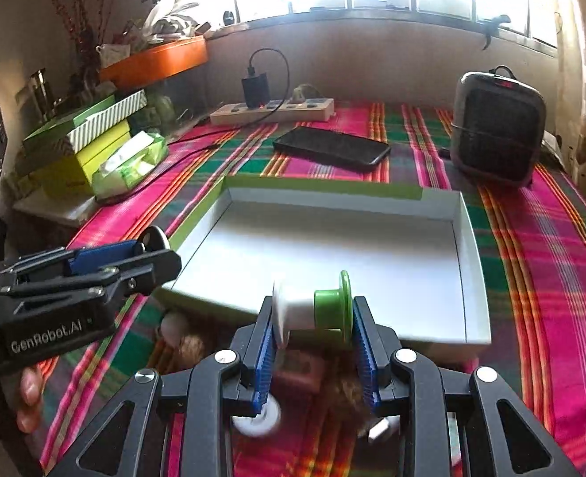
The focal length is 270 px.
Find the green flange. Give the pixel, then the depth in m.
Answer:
(344, 298), 0.100 m

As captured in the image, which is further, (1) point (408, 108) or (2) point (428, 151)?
(1) point (408, 108)

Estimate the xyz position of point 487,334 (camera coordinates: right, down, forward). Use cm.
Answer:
(10.8, 5.4, 11.7)

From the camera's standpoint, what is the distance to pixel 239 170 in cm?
35.6

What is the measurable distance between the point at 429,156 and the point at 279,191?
0.701 ft

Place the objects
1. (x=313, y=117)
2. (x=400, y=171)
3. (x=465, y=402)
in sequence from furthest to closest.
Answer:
(x=313, y=117)
(x=400, y=171)
(x=465, y=402)

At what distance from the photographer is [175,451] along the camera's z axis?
0.404 ft

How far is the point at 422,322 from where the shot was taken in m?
0.167

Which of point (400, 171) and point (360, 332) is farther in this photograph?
point (400, 171)

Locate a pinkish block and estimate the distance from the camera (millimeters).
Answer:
(298, 371), 142 millimeters

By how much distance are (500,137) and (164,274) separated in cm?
34.3

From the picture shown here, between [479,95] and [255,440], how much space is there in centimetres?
37.0

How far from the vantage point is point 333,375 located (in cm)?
14.3

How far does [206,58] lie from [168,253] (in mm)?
628

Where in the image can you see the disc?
[155,240]

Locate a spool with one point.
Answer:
[314,306]

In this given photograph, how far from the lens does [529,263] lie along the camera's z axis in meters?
0.181

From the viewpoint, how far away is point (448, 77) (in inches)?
17.24

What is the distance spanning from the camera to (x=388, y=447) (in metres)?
0.114

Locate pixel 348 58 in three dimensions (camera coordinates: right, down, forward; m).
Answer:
(0.116, -0.394, 0.493)

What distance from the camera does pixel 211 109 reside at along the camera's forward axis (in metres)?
0.645
